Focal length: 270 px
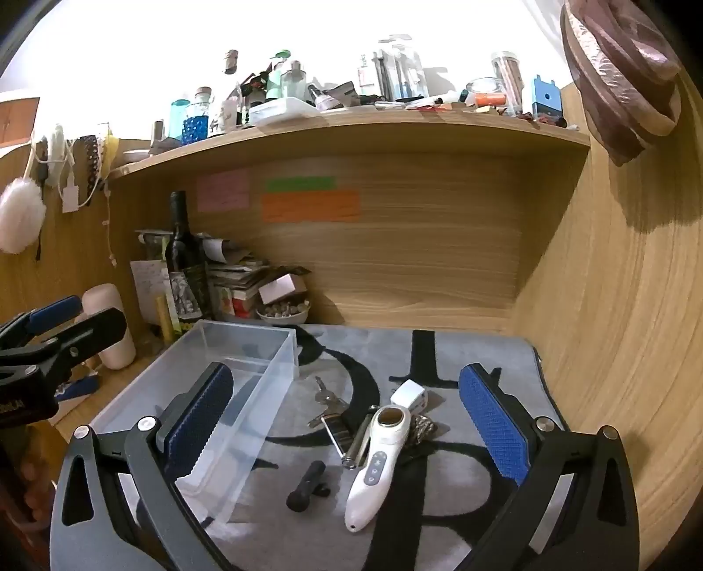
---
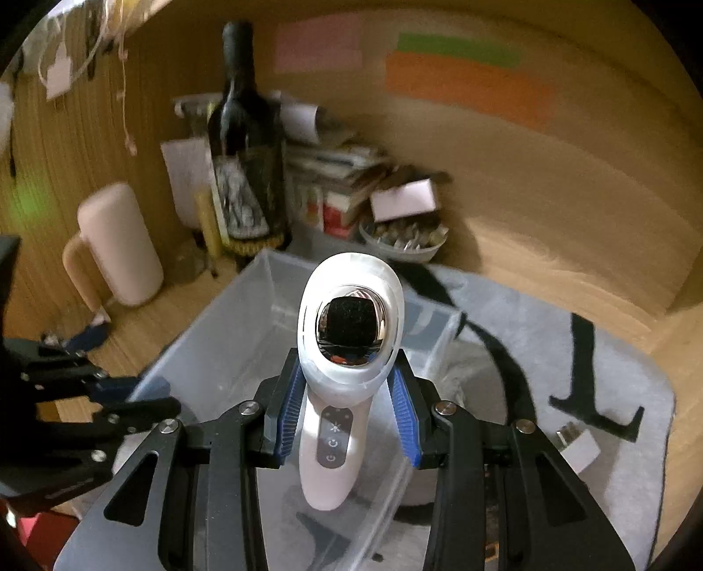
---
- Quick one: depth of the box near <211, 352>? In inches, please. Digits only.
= 7.1
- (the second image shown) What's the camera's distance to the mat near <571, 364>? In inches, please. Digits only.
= 8.5
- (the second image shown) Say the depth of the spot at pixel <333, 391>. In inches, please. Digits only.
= 4.2
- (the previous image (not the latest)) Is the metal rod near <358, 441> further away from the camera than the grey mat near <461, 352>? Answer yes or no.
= no
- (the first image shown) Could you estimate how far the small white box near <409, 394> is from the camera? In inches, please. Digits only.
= 11.9
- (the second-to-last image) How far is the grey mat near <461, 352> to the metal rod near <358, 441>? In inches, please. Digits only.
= 9.9
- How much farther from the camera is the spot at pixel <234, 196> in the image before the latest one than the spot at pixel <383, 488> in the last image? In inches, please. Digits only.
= 15.0
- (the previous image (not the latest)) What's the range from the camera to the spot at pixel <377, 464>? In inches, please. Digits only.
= 8.8
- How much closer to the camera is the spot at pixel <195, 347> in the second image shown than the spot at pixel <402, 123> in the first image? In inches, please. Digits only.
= 3.1
